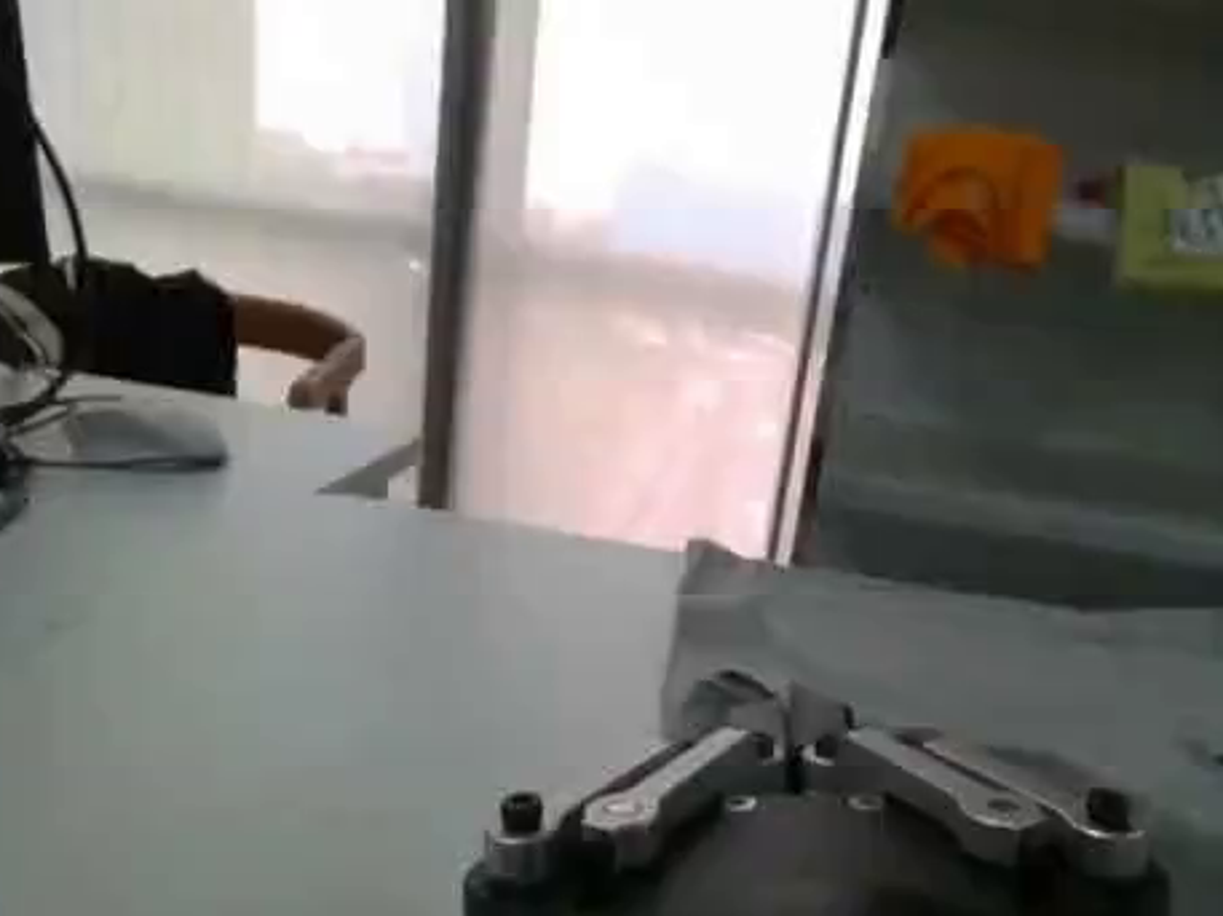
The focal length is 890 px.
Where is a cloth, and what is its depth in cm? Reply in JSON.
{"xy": [983, 175], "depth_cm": 100.6}
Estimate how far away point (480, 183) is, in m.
1.656
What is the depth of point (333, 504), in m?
0.578
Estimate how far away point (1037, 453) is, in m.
1.402
